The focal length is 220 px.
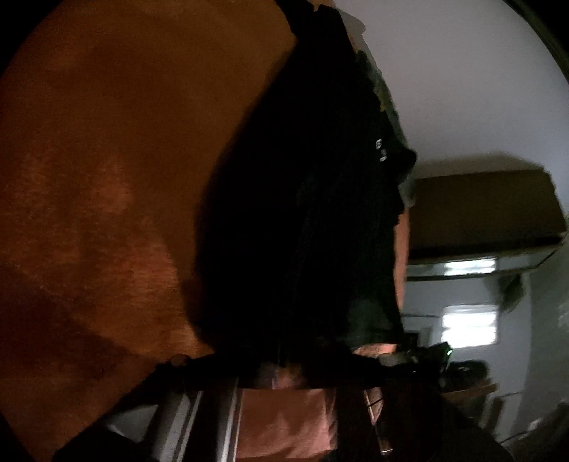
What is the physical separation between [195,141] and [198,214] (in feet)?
0.218

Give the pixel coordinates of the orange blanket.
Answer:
(107, 178)

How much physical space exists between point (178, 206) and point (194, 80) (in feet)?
0.436

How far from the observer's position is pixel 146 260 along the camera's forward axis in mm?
137

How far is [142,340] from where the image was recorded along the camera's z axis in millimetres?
125

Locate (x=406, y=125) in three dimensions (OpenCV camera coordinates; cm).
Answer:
(74.3, -67.5, 102.9)

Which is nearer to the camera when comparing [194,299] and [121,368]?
[121,368]

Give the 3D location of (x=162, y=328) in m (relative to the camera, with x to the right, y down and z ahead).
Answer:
(-0.092, 0.069, 0.140)

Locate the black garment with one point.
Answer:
(302,213)

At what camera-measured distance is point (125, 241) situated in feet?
0.409

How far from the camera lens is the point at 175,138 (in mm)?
156

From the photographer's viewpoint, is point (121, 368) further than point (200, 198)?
No

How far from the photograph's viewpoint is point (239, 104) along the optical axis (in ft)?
0.661

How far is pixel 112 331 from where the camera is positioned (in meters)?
0.108

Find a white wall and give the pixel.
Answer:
(462, 89)

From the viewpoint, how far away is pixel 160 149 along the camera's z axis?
146mm

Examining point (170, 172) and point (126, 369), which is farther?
point (170, 172)

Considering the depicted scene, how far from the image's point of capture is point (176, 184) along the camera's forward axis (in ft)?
0.518

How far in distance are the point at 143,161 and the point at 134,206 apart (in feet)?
0.118
